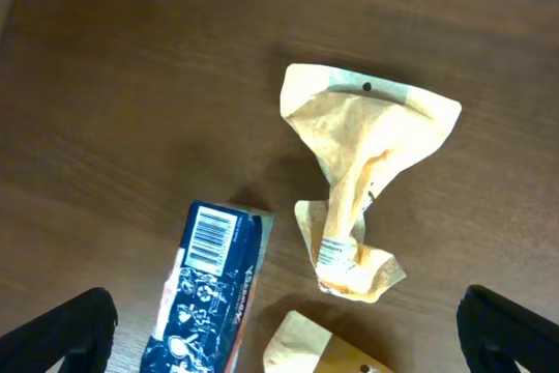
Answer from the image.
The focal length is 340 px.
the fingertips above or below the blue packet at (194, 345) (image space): above
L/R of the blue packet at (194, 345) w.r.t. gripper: left
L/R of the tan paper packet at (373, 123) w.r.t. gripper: right
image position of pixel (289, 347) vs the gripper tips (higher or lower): lower
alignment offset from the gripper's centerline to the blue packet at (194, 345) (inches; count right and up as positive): -3, -5
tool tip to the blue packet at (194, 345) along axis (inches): 4
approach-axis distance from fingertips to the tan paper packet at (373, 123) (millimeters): 188
